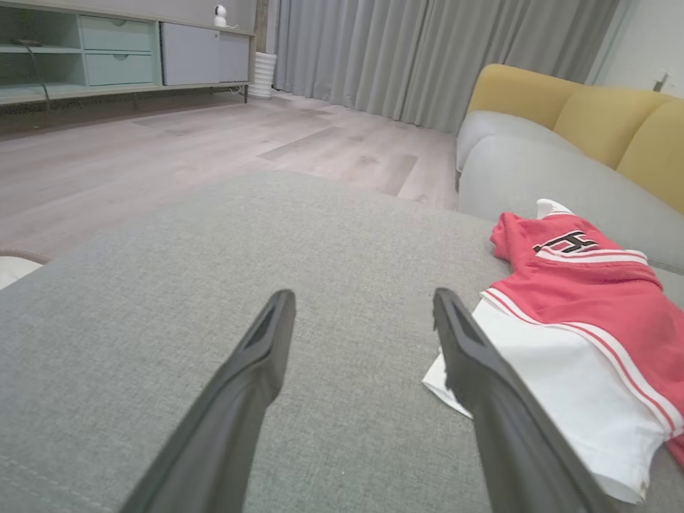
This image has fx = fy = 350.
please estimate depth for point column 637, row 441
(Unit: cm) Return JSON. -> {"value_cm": 17.8}
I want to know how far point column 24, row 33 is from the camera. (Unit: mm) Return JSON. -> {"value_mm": 1483}
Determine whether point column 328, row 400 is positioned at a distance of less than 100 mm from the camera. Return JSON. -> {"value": false}
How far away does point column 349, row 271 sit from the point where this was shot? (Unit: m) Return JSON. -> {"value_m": 0.303}
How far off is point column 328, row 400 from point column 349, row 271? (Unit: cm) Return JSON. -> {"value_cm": 12.6}
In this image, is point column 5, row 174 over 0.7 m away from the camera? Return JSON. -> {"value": true}
